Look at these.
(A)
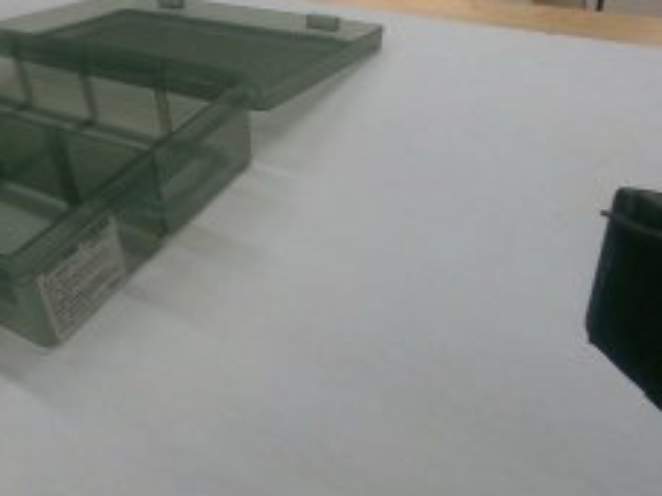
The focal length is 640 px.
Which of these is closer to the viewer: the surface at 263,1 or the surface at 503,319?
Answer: The surface at 503,319.
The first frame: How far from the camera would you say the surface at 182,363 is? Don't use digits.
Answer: Nineteen centimetres.
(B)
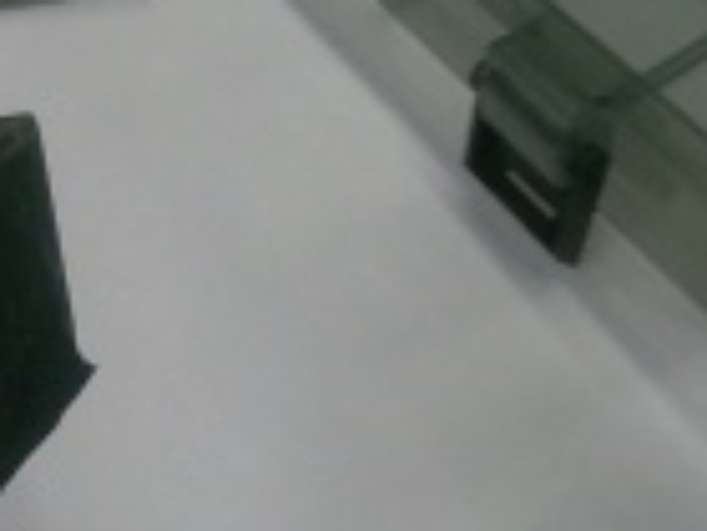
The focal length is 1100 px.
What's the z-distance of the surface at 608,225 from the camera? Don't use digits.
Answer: Eighteen centimetres.
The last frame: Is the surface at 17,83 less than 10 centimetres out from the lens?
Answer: Nope.
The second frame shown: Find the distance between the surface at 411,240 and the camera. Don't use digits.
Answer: Nineteen centimetres.
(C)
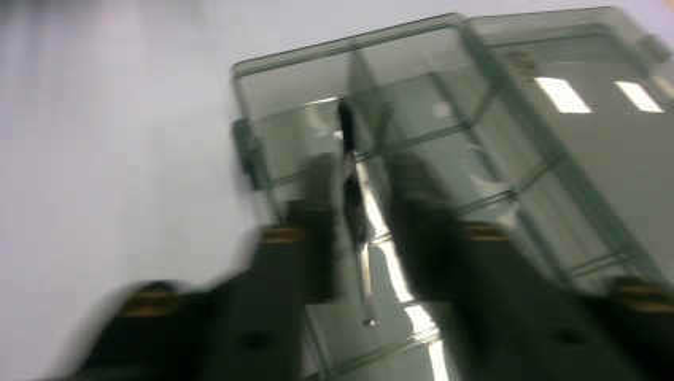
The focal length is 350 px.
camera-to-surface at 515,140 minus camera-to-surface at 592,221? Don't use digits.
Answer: Three centimetres.
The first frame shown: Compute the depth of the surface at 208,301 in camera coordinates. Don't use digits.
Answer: Twenty-one centimetres.
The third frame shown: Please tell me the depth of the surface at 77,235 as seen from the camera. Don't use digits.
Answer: Seventeen centimetres.
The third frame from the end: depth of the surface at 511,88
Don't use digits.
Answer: Thirty-three centimetres.
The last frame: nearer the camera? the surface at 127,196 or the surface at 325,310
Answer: The surface at 325,310.
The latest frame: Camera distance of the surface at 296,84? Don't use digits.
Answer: Twenty centimetres.
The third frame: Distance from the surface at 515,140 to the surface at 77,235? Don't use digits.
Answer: Twenty-three centimetres.
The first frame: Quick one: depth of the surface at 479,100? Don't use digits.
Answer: Thirty-two centimetres.
